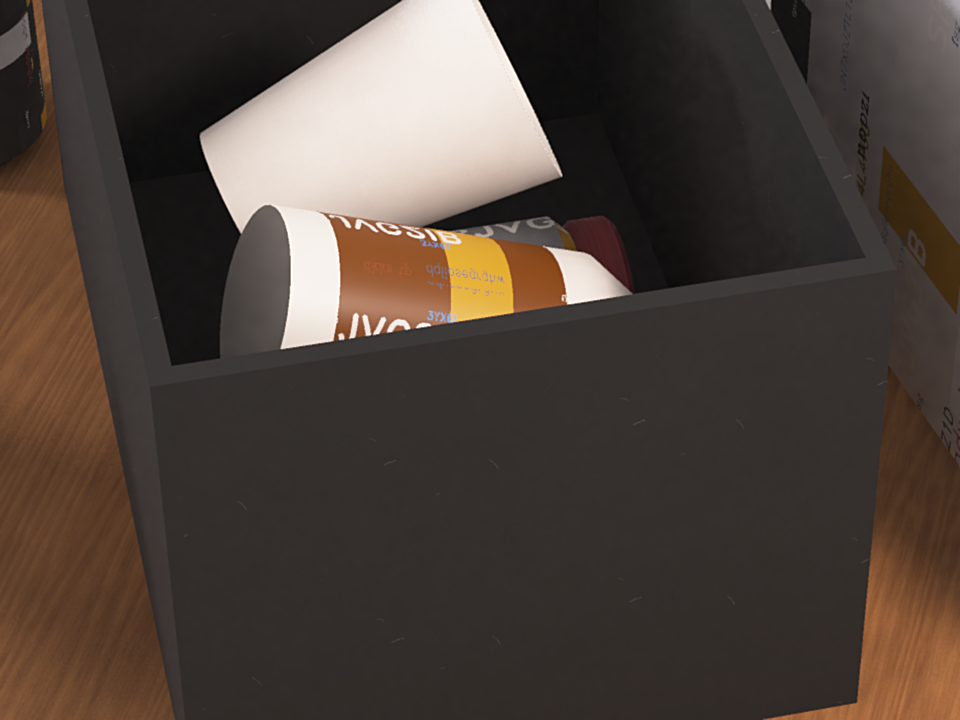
Estimate depth: the cup @ [387, 125]. Measure in millimeters. Roughly 1015mm.
I want to know how far the spot at [695, 224] is from the camera. Measure in millimeters. Roughly 1088mm.
For this image, determine the depth of the spot at [721, 296]. Measure in millimeters. Roughly 884mm.
1400mm — is the spot at [364, 502] closer than that to the camera? Answer yes or no. Yes.
Guess how far the spot at [96, 275] is from the lens. Measure in millimeters. Roughly 1055mm.
Tell me the distance from the viewpoint to the spot at [322, 640]. Measure in millimeters. Roughly 936mm.
Is the spot at [390, 3] in excess of 600mm from the lens? Answer yes or no. Yes.
The spot at [63, 635] — depth in millimeters? Roughly 1029mm.
